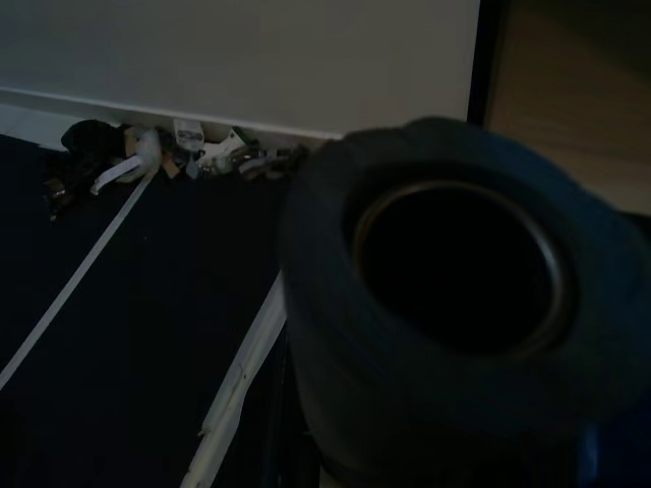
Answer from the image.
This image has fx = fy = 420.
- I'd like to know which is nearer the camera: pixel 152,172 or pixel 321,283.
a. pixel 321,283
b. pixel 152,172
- a. pixel 321,283
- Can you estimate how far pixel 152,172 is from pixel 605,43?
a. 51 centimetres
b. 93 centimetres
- b. 93 centimetres
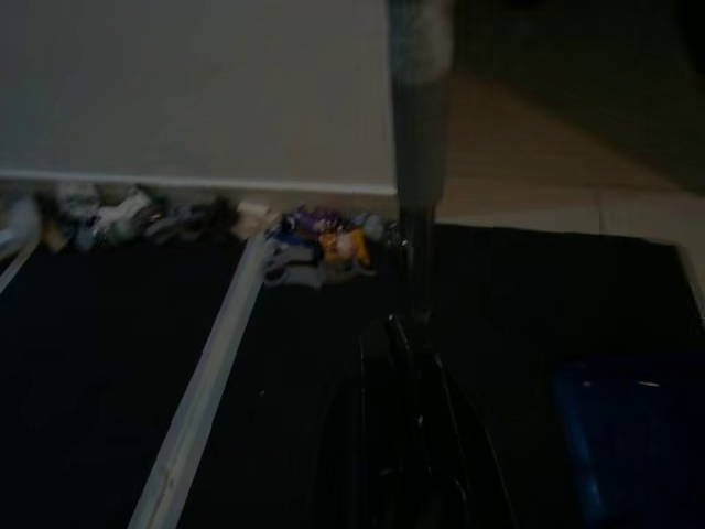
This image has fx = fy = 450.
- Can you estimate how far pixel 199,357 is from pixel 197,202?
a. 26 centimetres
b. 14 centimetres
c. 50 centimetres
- a. 26 centimetres
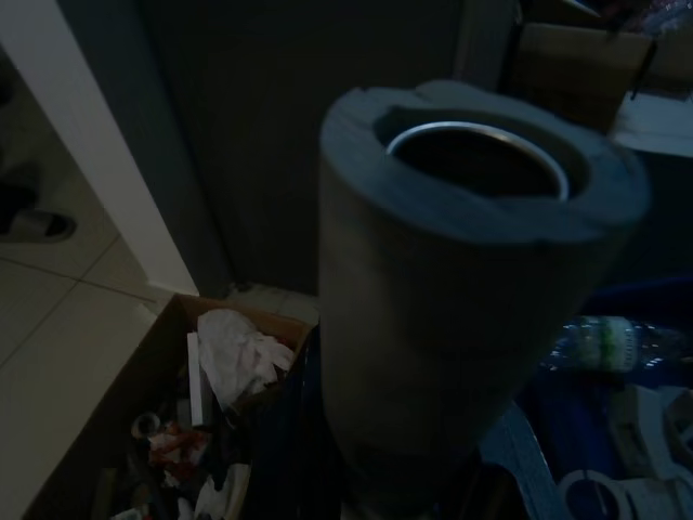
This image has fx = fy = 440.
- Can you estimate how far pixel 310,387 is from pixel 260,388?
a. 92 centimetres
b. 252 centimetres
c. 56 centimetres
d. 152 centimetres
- c. 56 centimetres
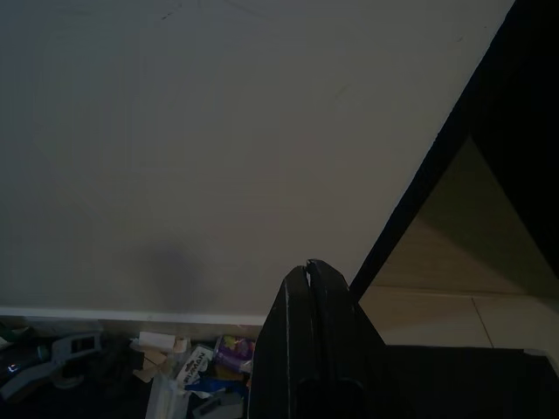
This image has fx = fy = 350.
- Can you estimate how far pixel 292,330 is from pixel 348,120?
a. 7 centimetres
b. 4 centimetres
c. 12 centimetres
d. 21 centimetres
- d. 21 centimetres
